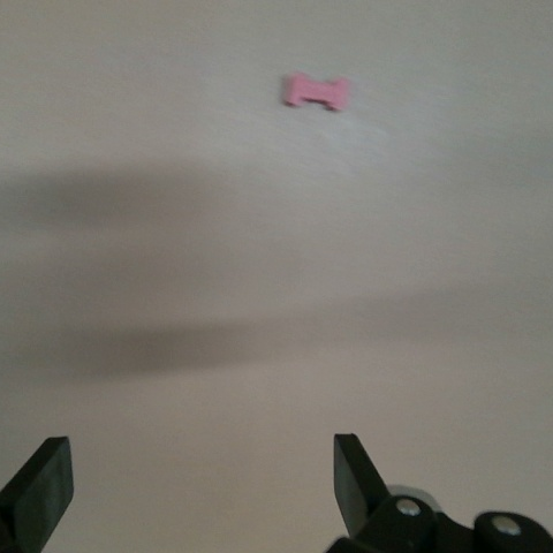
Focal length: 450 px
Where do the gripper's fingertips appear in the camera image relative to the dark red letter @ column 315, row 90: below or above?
The gripper's fingertips appear below the dark red letter @ column 315, row 90 in the camera image.
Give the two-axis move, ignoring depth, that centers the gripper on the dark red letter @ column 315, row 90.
Jog 2 in right and 6 in up.
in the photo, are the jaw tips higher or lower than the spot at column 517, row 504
In the photo, the jaw tips appear higher than the spot at column 517, row 504.
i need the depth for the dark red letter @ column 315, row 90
Roughly 10 in from the viewpoint.
